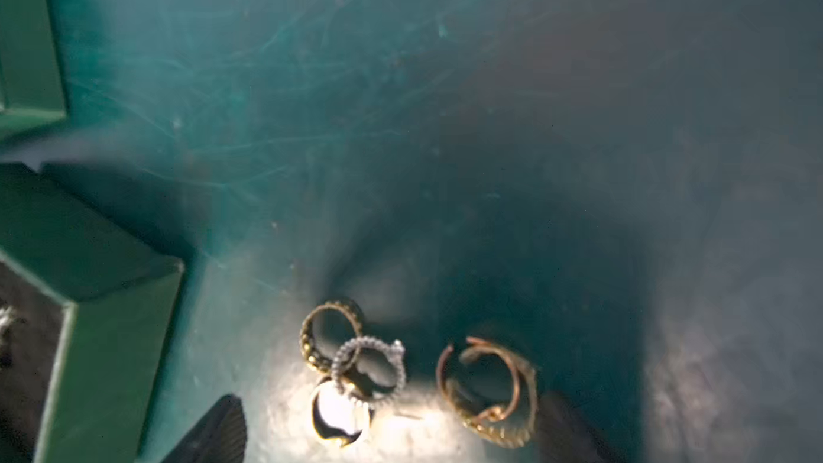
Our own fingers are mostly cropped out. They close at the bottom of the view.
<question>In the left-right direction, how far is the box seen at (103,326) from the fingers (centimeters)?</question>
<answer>left: 7.4cm</answer>
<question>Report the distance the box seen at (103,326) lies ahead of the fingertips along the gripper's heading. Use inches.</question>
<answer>roughly 0.7in</answer>
